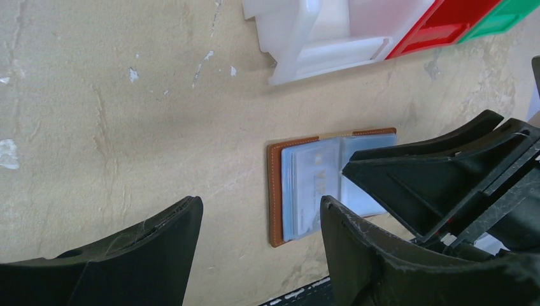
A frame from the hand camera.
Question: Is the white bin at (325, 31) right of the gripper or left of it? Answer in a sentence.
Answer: With the gripper as reference, the white bin at (325, 31) sits to the right.

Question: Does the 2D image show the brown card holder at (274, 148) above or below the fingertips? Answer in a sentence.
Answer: In the 2D image, the brown card holder at (274, 148) is above the fingertips.

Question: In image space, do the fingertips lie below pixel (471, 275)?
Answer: No.

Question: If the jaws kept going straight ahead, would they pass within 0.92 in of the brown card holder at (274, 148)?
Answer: No

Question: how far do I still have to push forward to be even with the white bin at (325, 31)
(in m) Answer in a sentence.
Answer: The forward offset of the white bin at (325, 31) from the gripper's fingertips along the gripper's pointing direction is 0.169 m.

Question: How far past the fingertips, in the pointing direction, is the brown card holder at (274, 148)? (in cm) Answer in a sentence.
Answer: Along the gripper's pointing direction, the brown card holder at (274, 148) lies ahead of the fingertips by 8.8 cm.

